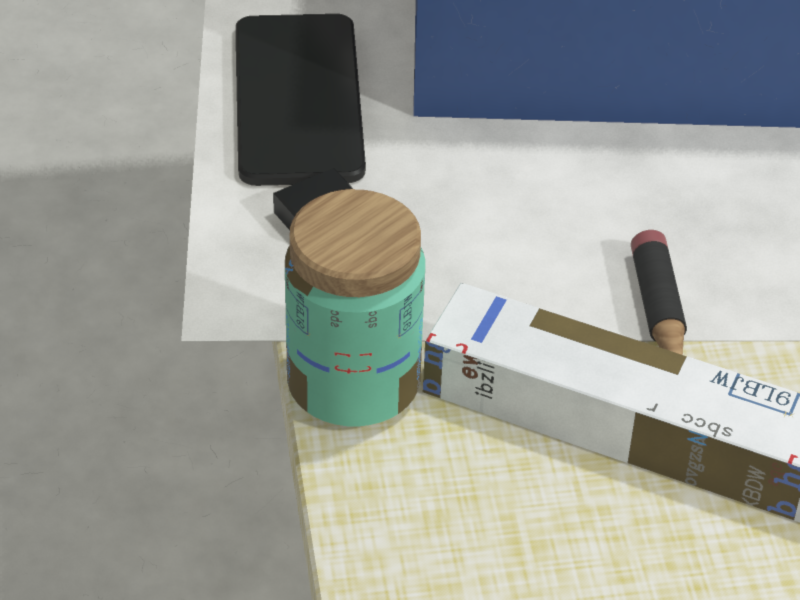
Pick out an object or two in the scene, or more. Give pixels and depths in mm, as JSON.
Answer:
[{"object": "phone", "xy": [297, 99], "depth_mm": 1146}, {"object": "jar", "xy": [354, 307], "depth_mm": 924}]

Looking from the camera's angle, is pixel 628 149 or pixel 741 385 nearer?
pixel 741 385

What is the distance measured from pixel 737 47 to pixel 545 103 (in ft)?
0.359

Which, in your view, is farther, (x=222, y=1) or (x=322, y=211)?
(x=222, y=1)

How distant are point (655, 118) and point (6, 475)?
32.04 inches

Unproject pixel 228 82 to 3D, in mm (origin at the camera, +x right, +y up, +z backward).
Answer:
(-97, 123, -1168)

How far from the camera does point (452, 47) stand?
111.6 cm

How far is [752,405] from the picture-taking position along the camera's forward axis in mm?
951

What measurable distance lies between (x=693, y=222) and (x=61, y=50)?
3.968 feet

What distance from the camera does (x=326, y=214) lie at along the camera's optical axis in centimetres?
94.0

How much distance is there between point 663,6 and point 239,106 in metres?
0.239

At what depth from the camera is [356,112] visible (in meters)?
1.139

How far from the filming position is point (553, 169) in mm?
1122

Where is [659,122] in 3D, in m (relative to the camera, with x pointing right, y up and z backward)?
(0.145, 0.099, -1.151)

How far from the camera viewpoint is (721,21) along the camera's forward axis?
1100 millimetres

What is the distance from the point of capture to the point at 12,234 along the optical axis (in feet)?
6.455

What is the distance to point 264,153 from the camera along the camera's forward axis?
3.651 ft

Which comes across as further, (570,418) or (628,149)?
(628,149)
